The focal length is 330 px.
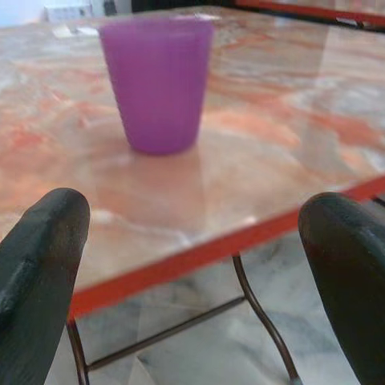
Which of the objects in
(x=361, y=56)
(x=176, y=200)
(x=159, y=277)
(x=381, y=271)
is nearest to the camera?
(x=381, y=271)

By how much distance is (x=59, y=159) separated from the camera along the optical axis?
8.93 inches

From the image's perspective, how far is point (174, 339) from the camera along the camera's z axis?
2.768ft

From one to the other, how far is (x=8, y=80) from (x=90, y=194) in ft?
0.963

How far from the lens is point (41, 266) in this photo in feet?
0.211

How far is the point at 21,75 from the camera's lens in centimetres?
40.4

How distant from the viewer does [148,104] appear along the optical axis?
0.657 feet

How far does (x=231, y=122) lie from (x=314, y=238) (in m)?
0.193

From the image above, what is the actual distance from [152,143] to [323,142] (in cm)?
12.6

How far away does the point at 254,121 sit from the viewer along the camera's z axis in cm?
27.6

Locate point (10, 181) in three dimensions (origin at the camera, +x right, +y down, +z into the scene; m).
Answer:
(-0.117, -0.007, 0.203)

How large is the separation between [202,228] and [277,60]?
350 mm

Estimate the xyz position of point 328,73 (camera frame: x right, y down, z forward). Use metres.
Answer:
(0.159, -0.140, 0.389)

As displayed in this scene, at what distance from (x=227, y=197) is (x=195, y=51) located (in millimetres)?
86

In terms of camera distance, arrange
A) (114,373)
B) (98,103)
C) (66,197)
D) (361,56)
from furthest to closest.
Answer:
(114,373) → (361,56) → (98,103) → (66,197)

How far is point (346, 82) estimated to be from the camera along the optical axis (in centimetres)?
35.9

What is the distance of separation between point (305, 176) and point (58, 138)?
7.30 inches

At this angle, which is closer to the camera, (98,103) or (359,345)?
(359,345)

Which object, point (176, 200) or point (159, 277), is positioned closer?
point (159, 277)

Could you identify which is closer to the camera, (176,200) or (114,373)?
(176,200)

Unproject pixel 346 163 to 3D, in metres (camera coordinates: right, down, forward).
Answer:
(0.102, -0.020, 0.221)

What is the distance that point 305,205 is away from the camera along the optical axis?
4.02 inches

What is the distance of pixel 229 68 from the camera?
16.13 inches
